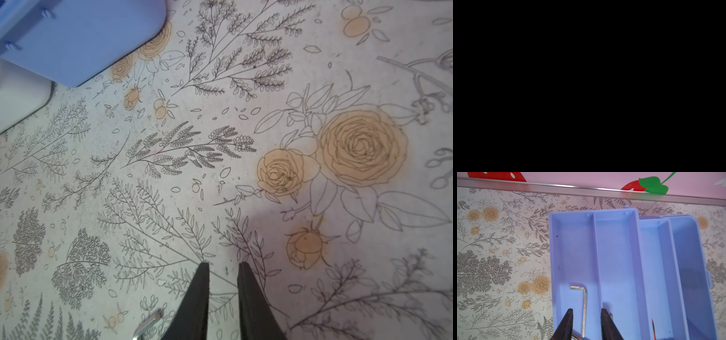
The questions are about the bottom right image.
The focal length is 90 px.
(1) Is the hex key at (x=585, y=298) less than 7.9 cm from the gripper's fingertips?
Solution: yep
